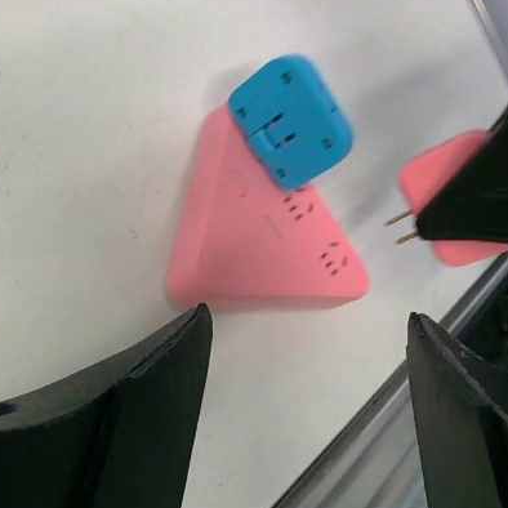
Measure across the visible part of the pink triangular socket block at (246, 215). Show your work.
Real size: about 10.7 cm
Opposite edges: (185, 201), (347, 240)
Size in the image = sqrt((347 - 185)^2 + (240 - 201)^2) = 167 px
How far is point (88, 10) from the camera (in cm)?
28.9
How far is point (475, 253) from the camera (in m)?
0.267
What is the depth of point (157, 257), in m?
0.288
